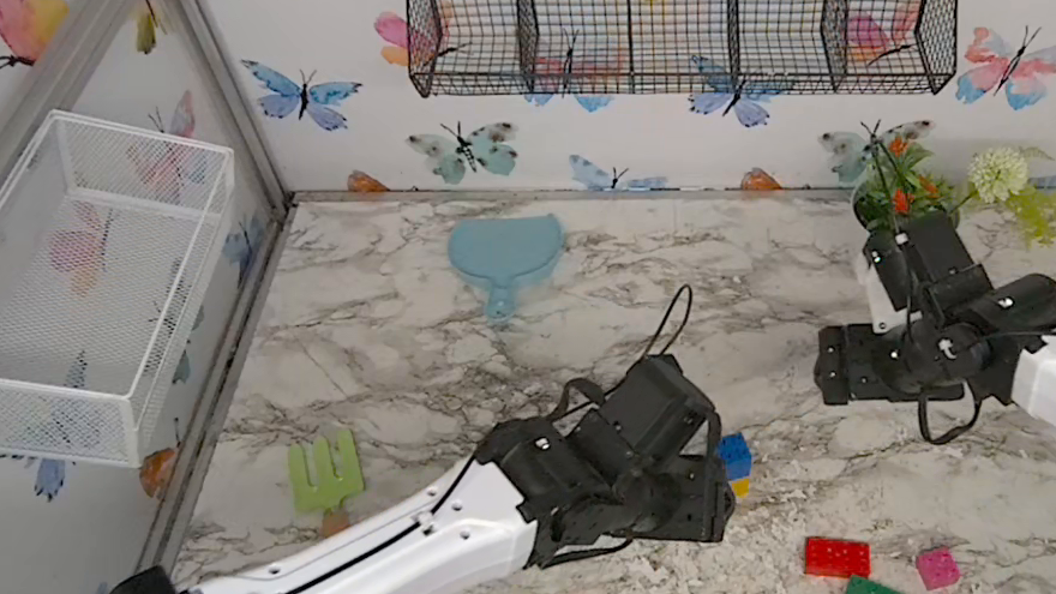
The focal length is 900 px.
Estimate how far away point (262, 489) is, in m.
0.97
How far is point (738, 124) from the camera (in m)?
1.19
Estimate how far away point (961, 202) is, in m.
1.06
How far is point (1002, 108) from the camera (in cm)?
116.7
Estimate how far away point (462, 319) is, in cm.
110.6
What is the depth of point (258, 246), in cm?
123.7
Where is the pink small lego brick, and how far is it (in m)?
(939, 568), 0.886 m
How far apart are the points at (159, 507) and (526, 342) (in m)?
0.44
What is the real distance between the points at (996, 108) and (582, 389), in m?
0.78
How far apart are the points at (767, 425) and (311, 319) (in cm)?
56.6
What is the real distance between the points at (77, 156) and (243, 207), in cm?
43.1
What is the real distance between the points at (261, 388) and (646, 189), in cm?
56.0
